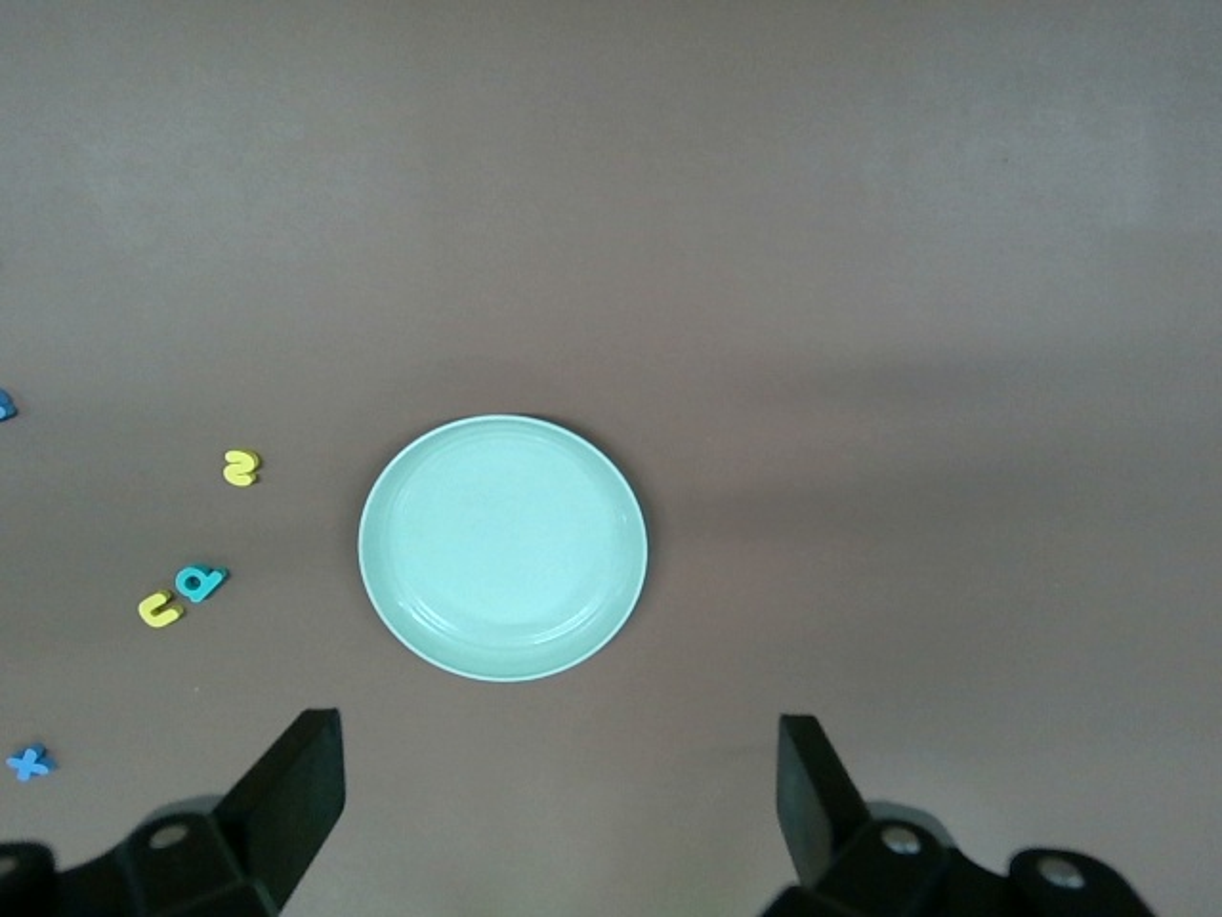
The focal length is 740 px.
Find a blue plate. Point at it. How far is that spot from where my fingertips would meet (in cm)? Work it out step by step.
Where the fingertips would meet: pixel (566, 730), depth ≈ 16.4 cm
Blue plate: pixel (503, 549), depth ≈ 53.2 cm
Ahead = object depth - fingertip depth = 53.2 - 16.4 = 36.8 cm
Right of the fingertips ≈ -7.0 cm
Down from the fingertips ≈ 0.3 cm
Total distance = √(ahead² + right² + down²) = √(36.8² + (-7.0)² + 0.3²) = 37.5 cm
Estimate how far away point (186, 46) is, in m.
0.438
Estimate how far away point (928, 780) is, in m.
0.608
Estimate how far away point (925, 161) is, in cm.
47.5
